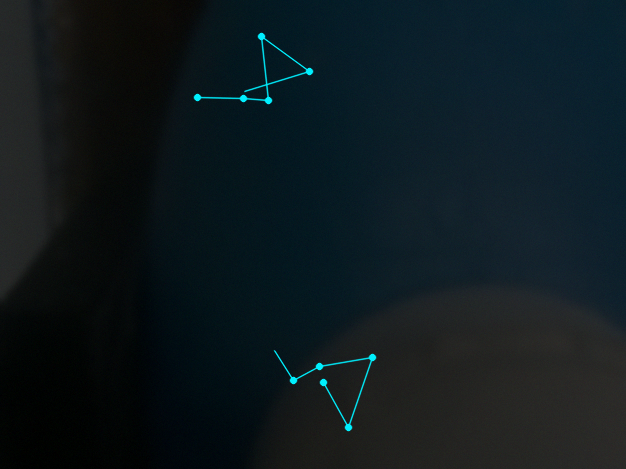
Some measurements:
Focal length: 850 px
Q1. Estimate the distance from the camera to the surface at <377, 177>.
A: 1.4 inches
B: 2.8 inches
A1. B

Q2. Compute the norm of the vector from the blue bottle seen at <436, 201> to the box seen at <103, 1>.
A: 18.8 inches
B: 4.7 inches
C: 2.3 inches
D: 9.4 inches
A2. C

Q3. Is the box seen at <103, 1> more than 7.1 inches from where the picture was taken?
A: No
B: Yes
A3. A

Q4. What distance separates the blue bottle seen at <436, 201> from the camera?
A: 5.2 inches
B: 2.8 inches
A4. B

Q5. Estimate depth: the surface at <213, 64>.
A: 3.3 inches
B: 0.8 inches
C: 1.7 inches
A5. A

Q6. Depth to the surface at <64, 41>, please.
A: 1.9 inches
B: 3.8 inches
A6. B

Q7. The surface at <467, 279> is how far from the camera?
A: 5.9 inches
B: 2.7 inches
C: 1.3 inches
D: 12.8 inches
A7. B

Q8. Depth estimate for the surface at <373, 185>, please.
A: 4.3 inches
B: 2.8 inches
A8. B

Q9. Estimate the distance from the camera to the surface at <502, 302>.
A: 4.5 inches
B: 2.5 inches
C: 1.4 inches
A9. B

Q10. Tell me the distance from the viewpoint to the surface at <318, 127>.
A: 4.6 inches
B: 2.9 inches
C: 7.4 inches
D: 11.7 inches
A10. B

